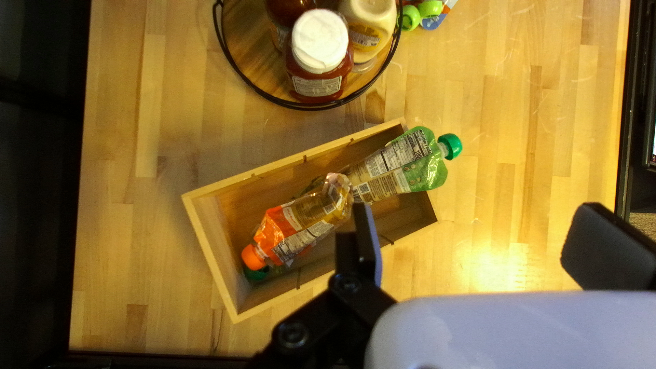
Which has the larger distance to the camera, the point at (390, 349) or the green pouch at (424, 160)?
the green pouch at (424, 160)
When you look at this photo, can you tell me which of the two, the orange-capped pouch at (301, 222) or the point at (578, 217), is positioned farther away from the camera that took it?
the orange-capped pouch at (301, 222)
I'm trying to tell which is farther from the camera, the point at (206, 155) or the point at (552, 317).
the point at (206, 155)
whats closer to the camera the point at (425, 335) or the point at (184, 210)
the point at (425, 335)
